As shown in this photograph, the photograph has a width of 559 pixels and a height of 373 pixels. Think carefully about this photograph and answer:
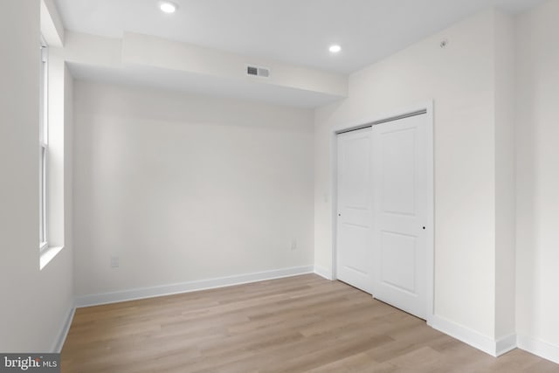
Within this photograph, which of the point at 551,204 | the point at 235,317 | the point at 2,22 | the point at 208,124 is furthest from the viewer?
the point at 208,124

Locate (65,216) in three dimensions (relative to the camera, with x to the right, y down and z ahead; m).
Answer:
(-2.05, 0.28, 2.89)

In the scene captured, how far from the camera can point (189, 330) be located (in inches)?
111

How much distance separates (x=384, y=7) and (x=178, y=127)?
8.65 ft

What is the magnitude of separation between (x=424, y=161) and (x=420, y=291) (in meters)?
1.33

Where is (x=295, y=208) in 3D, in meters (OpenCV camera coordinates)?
(0.25, 0.33, 4.64)

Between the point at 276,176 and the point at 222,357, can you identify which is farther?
the point at 276,176

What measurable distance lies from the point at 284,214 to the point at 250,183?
727 mm

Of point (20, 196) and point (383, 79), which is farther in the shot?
point (383, 79)

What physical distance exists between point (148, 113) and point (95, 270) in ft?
6.31

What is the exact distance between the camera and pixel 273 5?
2.49m

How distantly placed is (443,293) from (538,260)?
2.60 ft

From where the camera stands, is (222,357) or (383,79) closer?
(222,357)

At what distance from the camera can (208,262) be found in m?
4.00

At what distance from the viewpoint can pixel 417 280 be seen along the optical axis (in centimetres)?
316

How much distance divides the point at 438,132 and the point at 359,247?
1802 mm

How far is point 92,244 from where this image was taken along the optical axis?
11.2ft

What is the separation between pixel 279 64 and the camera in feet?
11.9

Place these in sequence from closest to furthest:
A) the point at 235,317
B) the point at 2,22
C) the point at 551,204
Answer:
1. the point at 2,22
2. the point at 551,204
3. the point at 235,317

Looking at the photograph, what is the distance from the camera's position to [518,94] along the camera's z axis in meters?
2.58

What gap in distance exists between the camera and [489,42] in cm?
249

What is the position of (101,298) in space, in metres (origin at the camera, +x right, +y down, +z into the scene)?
(-2.01, 1.27, 3.43)

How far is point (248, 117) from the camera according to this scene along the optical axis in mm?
4262
